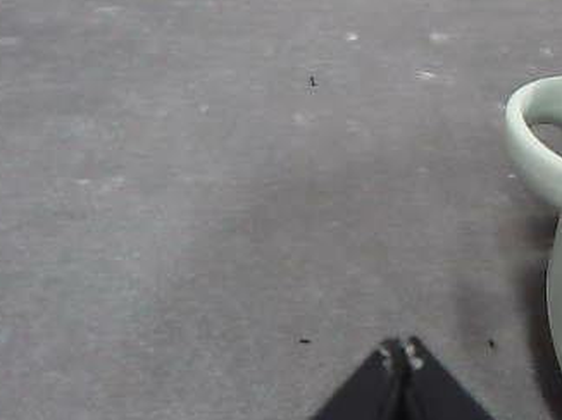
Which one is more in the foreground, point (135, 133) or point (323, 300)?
point (323, 300)
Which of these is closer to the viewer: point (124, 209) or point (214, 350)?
point (214, 350)
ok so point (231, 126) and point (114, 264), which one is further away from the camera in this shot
point (231, 126)
